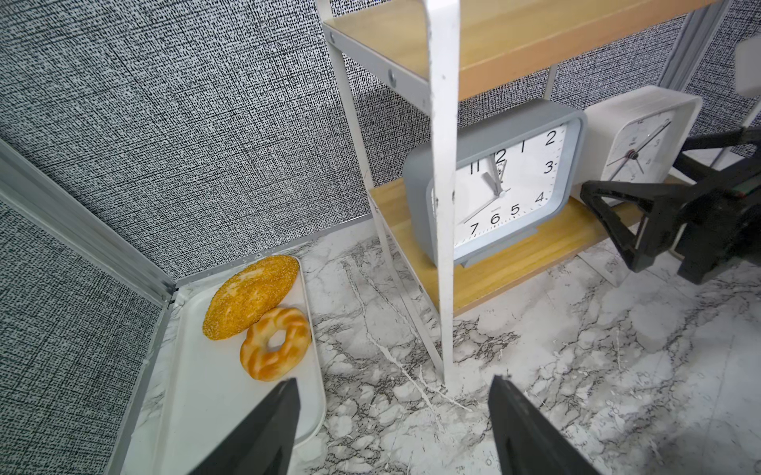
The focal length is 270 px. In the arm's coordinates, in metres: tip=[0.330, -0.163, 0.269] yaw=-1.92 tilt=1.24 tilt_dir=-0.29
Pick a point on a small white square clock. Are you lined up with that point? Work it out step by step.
Small white square clock: pixel (640, 122)
Going straight down, the gripper lands at: (426, 472)
Gap right in the image ≈ 0.206 m
Gap up in the image ≈ 0.190 m
Image right, in the arm's axes = (cos(yaw), sin(yaw)) = (cos(-1.92), sin(-1.92)) = (-0.342, -0.940)
Image up, in the arm's axes = (-sin(yaw), cos(yaw)) = (0.940, -0.342)
Move = gap right × image right + gap up × image up = 0.206 × (-0.342, -0.940) + 0.190 × (0.940, -0.342) = (0.108, -0.259) m
Goal = tip + move = (0.330, -0.163) + (0.108, -0.259) = (0.438, -0.422) m
Distance to move = √(0.108² + (-0.259)²) = 0.281 m
Lined up (within 0.02 m)? 0.281 ≥ 0.02, so no
